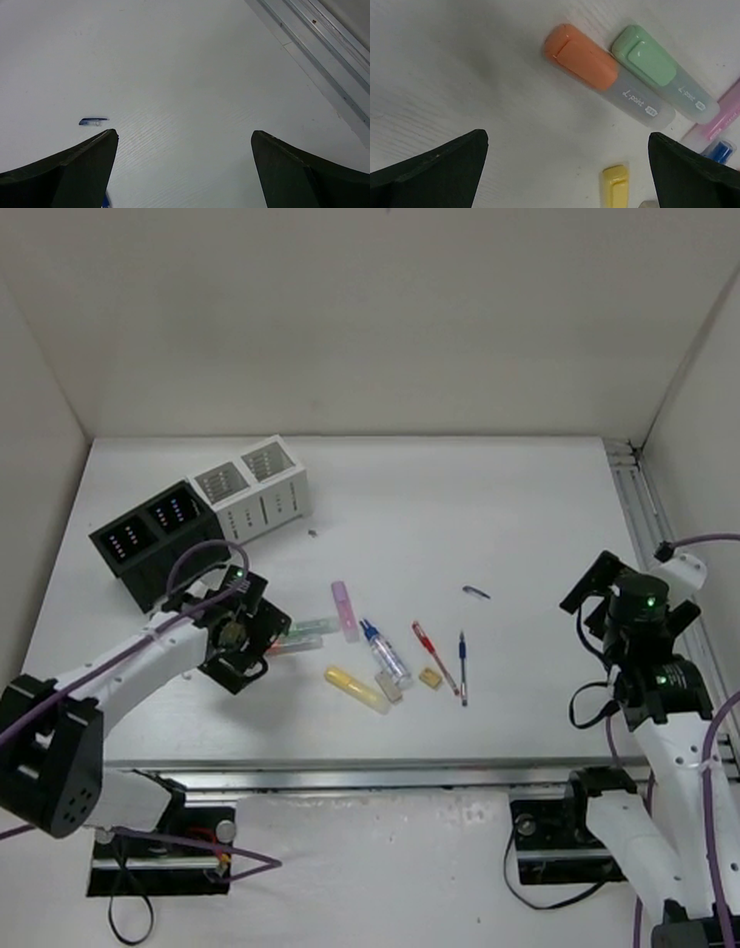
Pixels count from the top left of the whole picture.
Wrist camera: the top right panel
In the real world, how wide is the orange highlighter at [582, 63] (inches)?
Around 0.8 inches
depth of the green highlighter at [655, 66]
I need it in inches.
Around 6.8 inches
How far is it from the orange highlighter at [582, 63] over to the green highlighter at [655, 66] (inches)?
Around 2.1 inches
